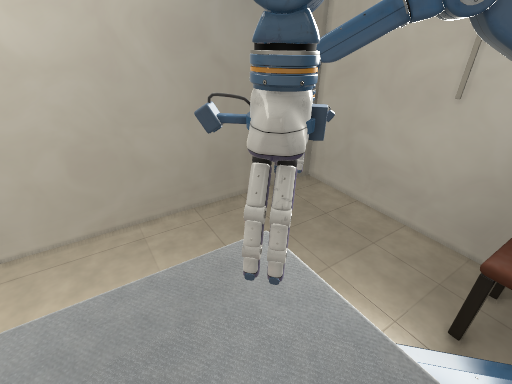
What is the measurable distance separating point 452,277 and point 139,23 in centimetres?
238.1

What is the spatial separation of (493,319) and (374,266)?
59.5 centimetres

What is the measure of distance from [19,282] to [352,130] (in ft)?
8.282

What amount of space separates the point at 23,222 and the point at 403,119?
2575mm

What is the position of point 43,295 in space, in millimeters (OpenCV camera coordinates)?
(-1151, 561, 1458)

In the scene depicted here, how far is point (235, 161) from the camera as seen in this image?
2313 millimetres

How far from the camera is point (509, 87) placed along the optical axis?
141.1 cm

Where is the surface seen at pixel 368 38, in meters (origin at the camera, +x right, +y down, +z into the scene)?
(0.234, -0.319, 0.560)

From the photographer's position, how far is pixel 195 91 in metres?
1.884

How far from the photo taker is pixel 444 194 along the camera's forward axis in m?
1.807

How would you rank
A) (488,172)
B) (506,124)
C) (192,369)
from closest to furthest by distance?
(192,369) → (506,124) → (488,172)

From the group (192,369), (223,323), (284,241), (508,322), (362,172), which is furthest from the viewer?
(362,172)

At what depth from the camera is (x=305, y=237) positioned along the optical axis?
194.3cm

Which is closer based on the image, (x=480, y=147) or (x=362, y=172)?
(x=480, y=147)

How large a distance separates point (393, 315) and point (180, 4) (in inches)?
83.81

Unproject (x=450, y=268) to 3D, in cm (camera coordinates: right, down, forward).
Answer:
(122.2, 48.1, 169.1)

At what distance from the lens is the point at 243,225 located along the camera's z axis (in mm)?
2060

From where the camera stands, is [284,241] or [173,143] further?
[173,143]

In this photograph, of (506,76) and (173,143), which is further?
(173,143)

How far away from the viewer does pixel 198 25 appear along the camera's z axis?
1.724 m

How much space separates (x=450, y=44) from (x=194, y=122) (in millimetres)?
1677

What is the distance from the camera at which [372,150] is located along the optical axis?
7.155 ft

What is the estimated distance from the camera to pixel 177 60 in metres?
1.740
